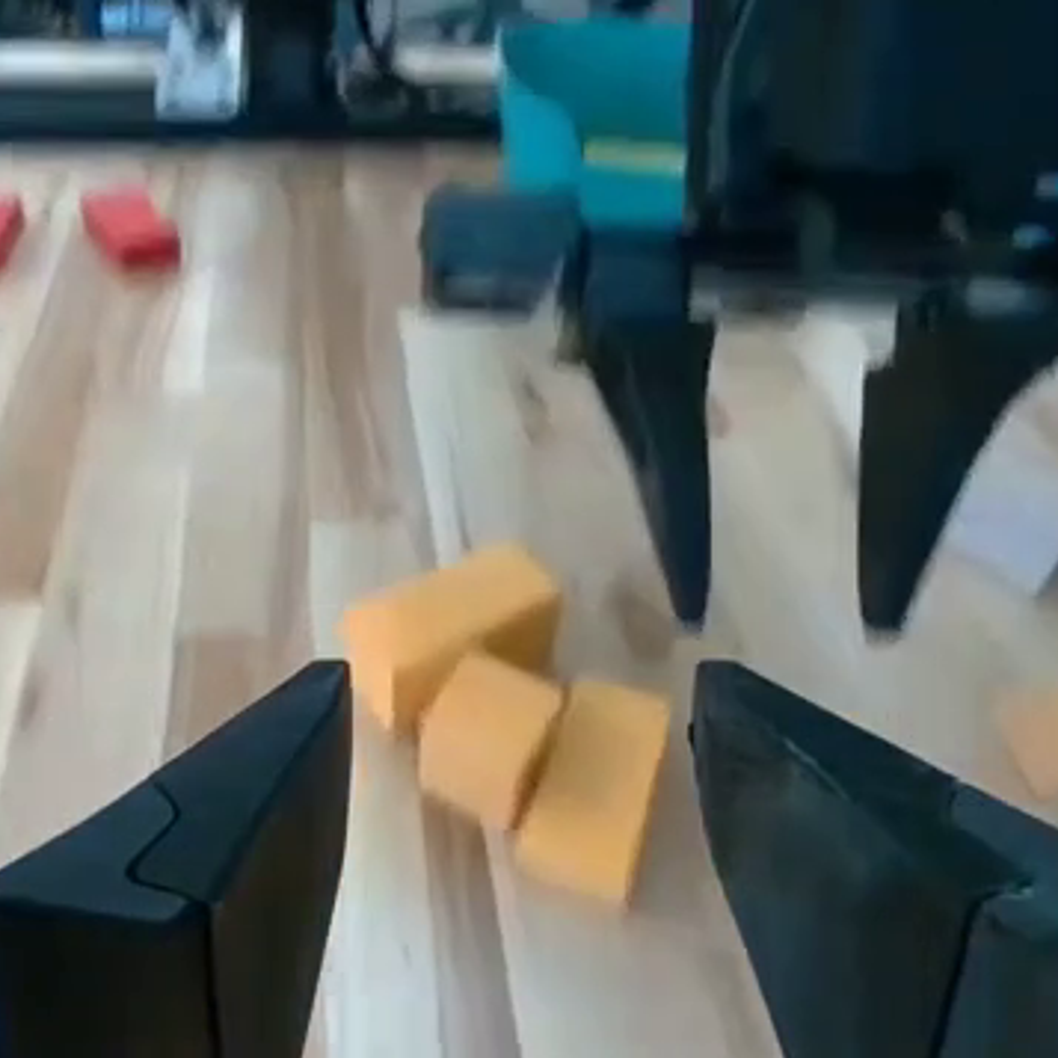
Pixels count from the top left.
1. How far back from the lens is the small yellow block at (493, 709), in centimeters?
25.2 cm.
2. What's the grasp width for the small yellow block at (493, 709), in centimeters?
About 3.2 cm.
